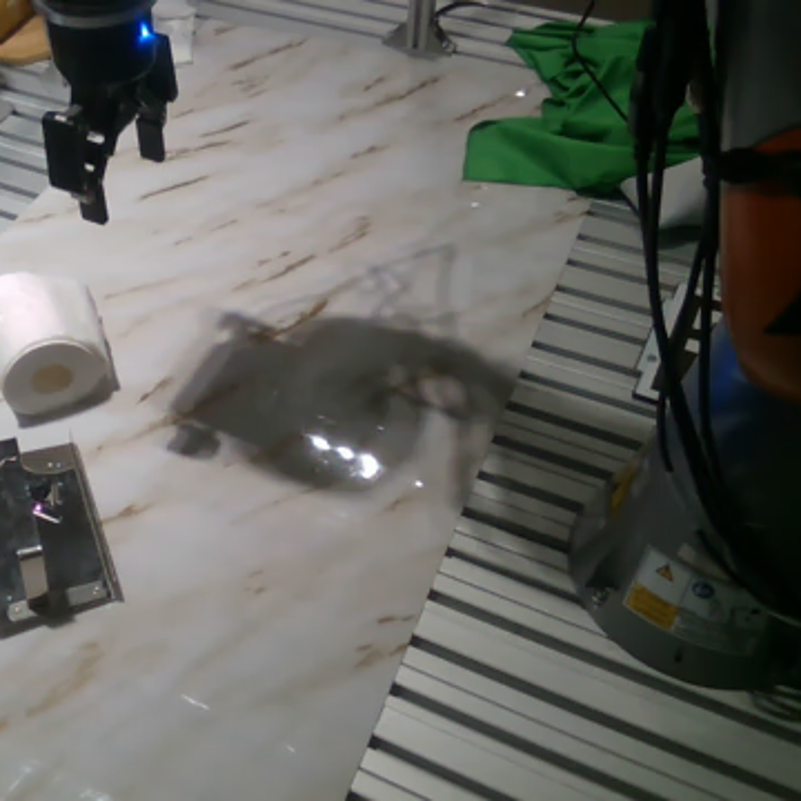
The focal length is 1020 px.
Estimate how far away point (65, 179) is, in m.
0.766
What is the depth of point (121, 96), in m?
0.775
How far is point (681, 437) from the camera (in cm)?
69.3
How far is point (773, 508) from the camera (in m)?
0.665
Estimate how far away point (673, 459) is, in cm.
69.8
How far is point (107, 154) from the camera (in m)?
0.774
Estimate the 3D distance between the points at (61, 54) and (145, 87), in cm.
8.0
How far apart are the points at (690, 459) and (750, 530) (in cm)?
6.0
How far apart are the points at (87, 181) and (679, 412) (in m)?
0.456
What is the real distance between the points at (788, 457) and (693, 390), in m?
0.073
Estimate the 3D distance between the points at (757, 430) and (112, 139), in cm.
49.9
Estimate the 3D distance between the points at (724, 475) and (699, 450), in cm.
2.2
